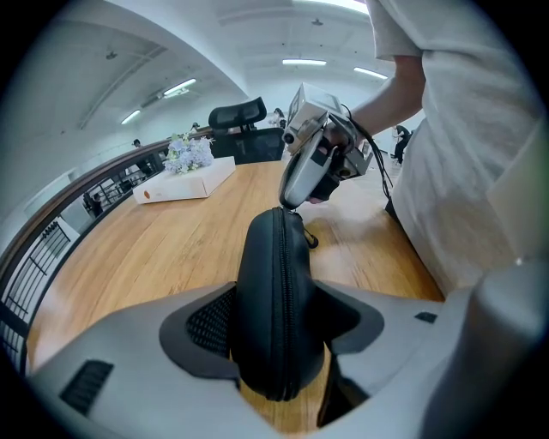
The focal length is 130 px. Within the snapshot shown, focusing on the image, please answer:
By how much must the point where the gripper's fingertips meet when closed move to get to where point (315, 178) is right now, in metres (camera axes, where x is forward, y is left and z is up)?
(0.036, -0.042, 0.101)

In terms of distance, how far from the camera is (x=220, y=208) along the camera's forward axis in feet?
0.888

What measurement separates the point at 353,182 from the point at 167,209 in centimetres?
53.2

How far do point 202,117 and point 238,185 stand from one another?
15.598 feet

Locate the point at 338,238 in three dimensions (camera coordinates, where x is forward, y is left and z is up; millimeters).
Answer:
(179, -97, -29)

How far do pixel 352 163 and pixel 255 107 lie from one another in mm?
684

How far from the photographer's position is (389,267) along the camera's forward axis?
12.9 centimetres

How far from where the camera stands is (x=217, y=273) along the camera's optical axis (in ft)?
0.489

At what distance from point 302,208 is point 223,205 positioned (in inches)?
6.80

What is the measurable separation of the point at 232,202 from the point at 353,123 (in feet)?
0.922

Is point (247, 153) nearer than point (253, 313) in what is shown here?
No

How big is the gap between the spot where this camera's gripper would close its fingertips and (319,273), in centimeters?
5.6

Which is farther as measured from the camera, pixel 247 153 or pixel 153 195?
pixel 247 153

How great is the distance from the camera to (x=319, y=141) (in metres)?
0.143

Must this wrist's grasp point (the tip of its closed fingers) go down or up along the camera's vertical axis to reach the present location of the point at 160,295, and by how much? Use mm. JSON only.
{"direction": "down", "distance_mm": 45}

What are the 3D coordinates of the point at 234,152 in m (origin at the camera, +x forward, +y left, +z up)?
(0.723, 0.234, 0.409)

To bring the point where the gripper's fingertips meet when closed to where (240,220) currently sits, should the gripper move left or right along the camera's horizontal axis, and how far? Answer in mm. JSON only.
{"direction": "left", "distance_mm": 67}

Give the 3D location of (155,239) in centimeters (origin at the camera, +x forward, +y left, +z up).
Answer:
(20.5, 23.3, -4.1)

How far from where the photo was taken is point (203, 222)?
236 mm

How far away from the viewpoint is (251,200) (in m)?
0.288

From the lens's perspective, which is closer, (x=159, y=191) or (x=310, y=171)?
(x=310, y=171)

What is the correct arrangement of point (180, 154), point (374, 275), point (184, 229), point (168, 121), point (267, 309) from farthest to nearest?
point (168, 121)
point (180, 154)
point (184, 229)
point (374, 275)
point (267, 309)

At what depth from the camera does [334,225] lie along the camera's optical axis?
8.02 inches

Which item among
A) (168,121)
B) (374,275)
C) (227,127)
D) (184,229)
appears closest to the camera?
(374,275)

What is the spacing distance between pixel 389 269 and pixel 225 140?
92.2 centimetres

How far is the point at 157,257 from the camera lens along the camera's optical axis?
0.169 metres

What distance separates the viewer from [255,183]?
0.364 meters
